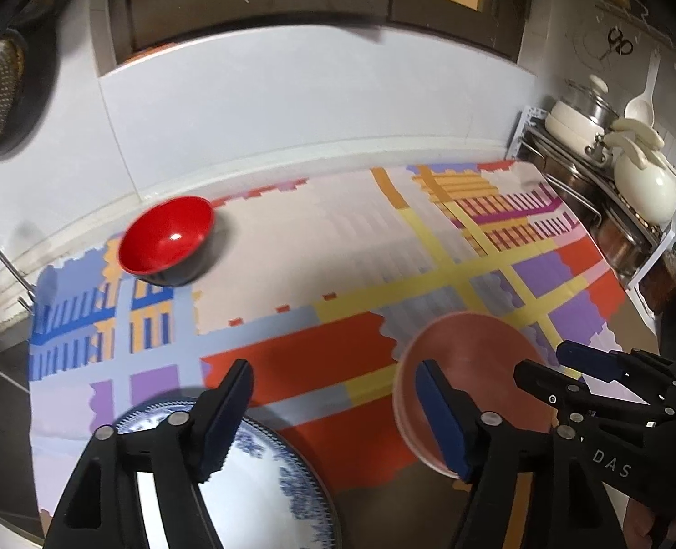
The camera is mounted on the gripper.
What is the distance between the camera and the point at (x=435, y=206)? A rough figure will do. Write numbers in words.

Fifteen inches.

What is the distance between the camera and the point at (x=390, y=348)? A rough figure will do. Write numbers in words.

Ten inches.

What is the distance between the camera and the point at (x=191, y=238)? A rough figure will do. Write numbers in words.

Twelve inches.

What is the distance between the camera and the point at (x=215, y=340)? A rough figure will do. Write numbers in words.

Ten inches.

